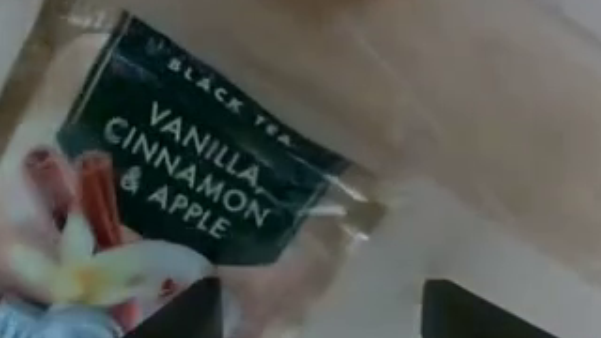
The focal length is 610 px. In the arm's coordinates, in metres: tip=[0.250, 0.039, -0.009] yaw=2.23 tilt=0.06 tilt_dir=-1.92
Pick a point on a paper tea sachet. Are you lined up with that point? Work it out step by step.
Paper tea sachet: pixel (147, 184)
Where the gripper would land: (324, 297)
Offset right in the picture ≈ -0.030 m
Offset up in the picture ≈ 0.022 m
Picture right, in the arm's axes = (cos(yaw), sin(yaw)) = (cos(2.23), sin(2.23)) = (-0.612, 0.790)
Picture up, in the arm's axes = (-sin(yaw), cos(yaw)) = (-0.790, -0.612)
Move = offset right × picture right + offset up × picture up = -0.030 × (-0.612, 0.790) + 0.022 × (-0.790, -0.612) = (0.001, -0.037) m
New position = tip + move = (0.250, 0.039) + (0.001, -0.037) = (0.251, 0.002) m
Length of the move = √(0.001² + (-0.037)²) = 0.037 m
Lined up (within 0.02 m)? 0.037 ≥ 0.02, so no
